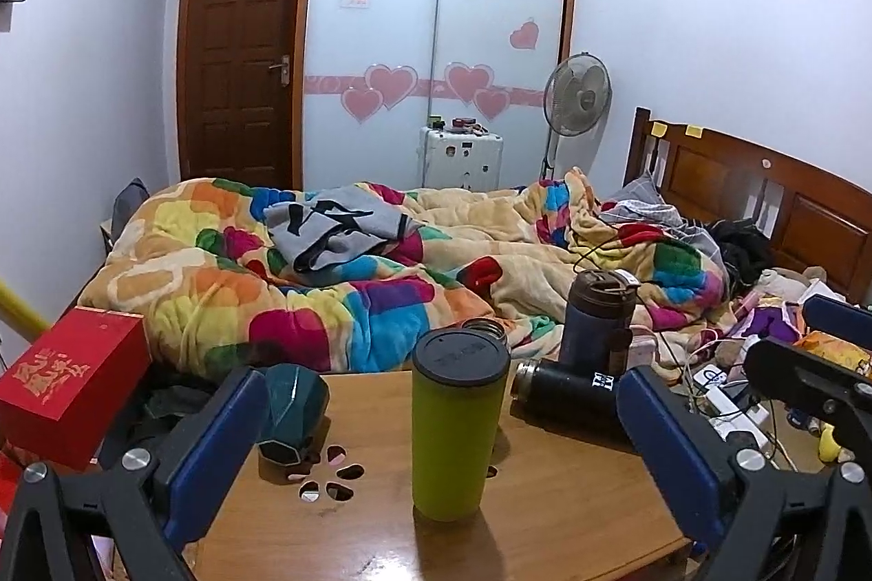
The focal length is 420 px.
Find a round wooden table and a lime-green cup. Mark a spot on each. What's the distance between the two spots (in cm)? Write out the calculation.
Round wooden table: at (431, 569), depth: about 27.4 cm
Lime-green cup: at (455, 424), depth: about 26.1 cm
Gap in the image plane: about 14.9 cm
Depth gap = 27.4 - 26.1 = 1.3 cm
Straight-line distance = sqrt(gap in the image plane^2 + depth gap^2) = sqrt(14.9^2 + 1.3^2) = 15.0 cm
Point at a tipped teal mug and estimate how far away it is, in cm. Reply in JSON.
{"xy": [292, 411], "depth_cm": 36.2}
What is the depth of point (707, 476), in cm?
6.9
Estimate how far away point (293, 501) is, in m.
0.32
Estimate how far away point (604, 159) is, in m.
2.10
